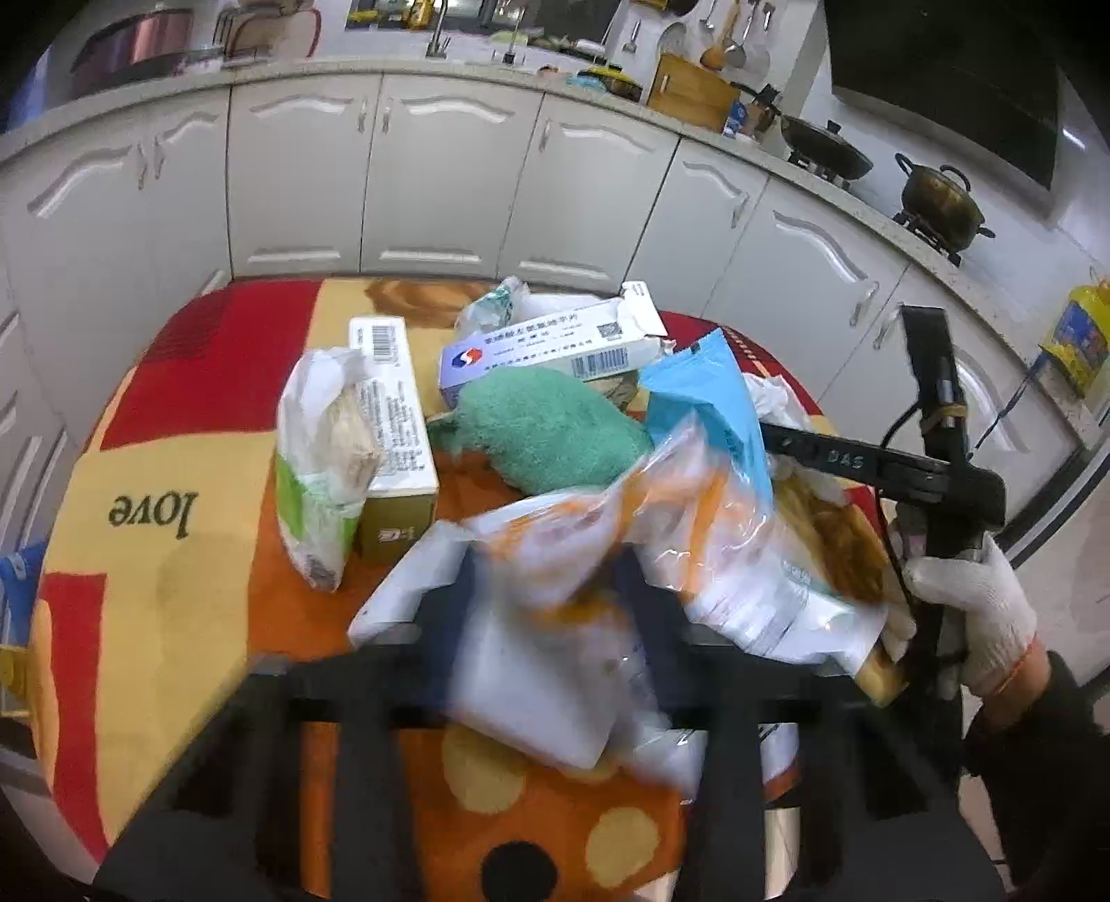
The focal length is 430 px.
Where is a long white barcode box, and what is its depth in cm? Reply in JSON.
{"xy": [615, 336], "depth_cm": 21.2}
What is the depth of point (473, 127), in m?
0.927
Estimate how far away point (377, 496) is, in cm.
12.9
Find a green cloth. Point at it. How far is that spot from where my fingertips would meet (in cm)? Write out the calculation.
Where the fingertips would meet: at (548, 565), depth ≈ 13.1 cm
Green cloth: at (549, 434), depth ≈ 17.9 cm
Ahead = object depth - fingertip depth = 17.9 - 13.1 = 4.8 cm
Right of the fingertips ≈ 0.0 cm
Down from the fingertips ≈ -4.3 cm
Straight-line distance = √(ahead² + right² + down²) = √(4.8² + 0.0² + (-4.3)²) = 6.4 cm
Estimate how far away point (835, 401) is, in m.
0.714
